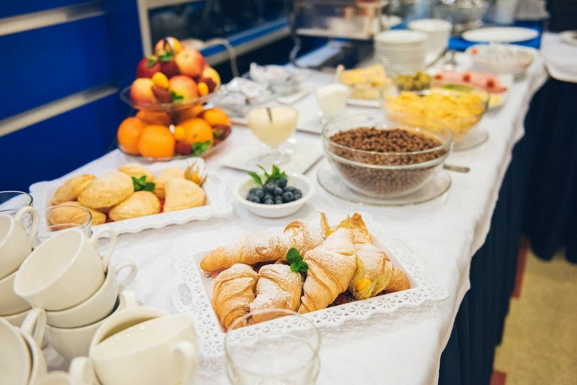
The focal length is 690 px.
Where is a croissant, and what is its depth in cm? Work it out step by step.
Location: (263, 247)
Edges: (200, 263), (319, 232)
Size in the image = √((319 - 200)² + (263 - 232)²) = 123 px
Physical size ≈ 14.7 cm
Depth = focal length · physical size / size in the image = 690 · 14.7 / 123 = 82.5 cm
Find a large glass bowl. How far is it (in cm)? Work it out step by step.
Location: (385, 163)
Edges: (324, 153), (443, 161)
Size in the image = √((443 - 324)² + (161 - 153)²) = 119 px
Physical size ≈ 17.7 cm
Depth = focal length · physical size / size in the image = 690 · 17.7 / 119 = 102.6 cm
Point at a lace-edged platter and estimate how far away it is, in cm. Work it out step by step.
Location: (212, 332)
Edges: (173, 302), (443, 288)
Size in the image = √((443 - 173)² + (302 - 288)²) = 270 px
Physical size ≈ 30.7 cm
Depth = focal length · physical size / size in the image = 690 · 30.7 / 270 = 78.5 cm
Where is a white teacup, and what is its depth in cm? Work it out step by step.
Location: (63, 270)
Edges: (19, 296), (115, 238)
Size in the image = √((115 - 19)² + (296 - 238)²) = 112 px
Physical size ≈ 11.1 cm
Depth = focal length · physical size / size in the image = 690 · 11.1 / 112 = 68.4 cm
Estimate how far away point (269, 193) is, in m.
0.993
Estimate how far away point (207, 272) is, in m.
0.848
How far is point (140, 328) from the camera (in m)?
0.674
